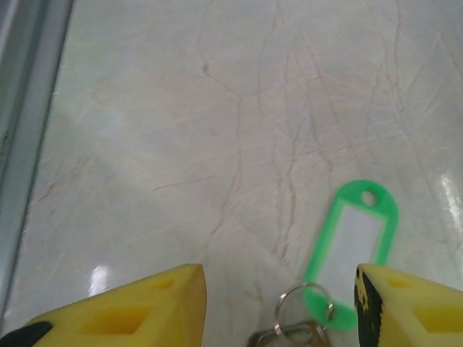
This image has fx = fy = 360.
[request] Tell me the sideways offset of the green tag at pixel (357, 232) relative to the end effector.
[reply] Right by 0.025 m
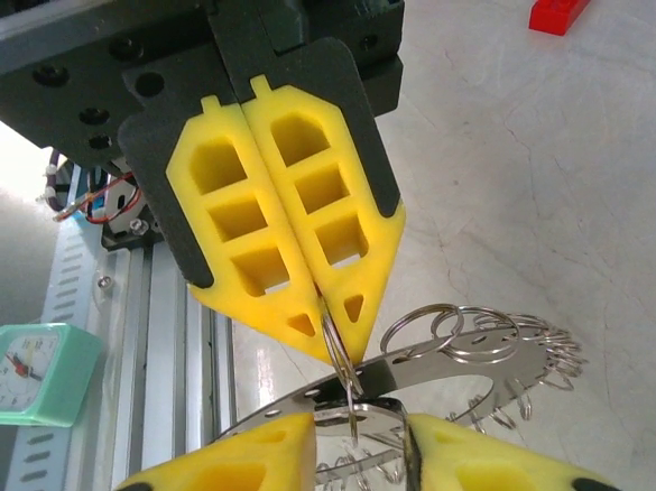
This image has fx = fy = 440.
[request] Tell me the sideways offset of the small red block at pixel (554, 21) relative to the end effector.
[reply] Right by 0.167 m
